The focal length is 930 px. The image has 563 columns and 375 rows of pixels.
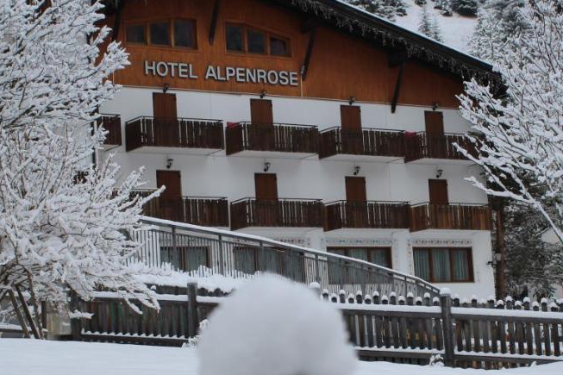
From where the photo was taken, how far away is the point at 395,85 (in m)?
34.1

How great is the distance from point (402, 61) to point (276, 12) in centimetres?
479

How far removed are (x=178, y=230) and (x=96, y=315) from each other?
6374 mm

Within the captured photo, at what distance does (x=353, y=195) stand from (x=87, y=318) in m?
17.3

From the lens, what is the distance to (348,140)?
107ft

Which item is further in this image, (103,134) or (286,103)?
(286,103)

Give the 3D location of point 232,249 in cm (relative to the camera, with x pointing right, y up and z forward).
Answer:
(-128, -162, 2413)

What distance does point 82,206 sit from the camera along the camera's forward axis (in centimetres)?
1487

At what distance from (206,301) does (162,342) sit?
3.68 ft

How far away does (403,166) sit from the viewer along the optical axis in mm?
34742

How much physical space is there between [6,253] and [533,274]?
92.7 feet

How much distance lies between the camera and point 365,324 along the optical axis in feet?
53.4

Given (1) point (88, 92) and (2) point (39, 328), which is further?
(1) point (88, 92)

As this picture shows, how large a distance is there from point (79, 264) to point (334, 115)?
2071 cm

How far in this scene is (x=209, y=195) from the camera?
31.3 metres

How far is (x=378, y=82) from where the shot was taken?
111 feet

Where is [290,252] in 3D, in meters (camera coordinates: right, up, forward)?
(0.23, -1.74, 24.74)

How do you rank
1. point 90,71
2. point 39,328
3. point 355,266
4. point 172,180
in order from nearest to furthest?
point 39,328
point 90,71
point 355,266
point 172,180

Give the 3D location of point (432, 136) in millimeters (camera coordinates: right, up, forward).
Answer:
(5518, 1853, 33840)

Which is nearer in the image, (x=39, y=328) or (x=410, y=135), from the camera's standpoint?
(x=39, y=328)

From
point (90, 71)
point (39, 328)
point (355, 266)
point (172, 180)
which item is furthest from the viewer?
point (172, 180)

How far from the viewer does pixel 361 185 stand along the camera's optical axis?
34.0 meters

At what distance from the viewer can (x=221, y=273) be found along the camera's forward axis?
77.5 feet
